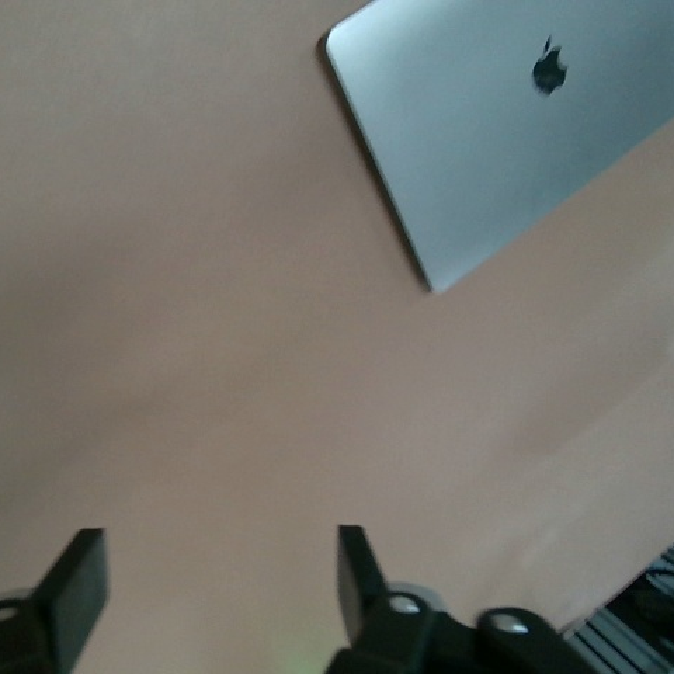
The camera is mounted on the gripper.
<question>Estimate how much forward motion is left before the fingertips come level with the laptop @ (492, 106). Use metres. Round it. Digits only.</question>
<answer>0.25</answer>
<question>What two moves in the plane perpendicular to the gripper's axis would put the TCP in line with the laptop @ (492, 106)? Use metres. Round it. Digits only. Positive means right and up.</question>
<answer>0.18, 0.22</answer>
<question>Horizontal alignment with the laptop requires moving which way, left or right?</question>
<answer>right</answer>
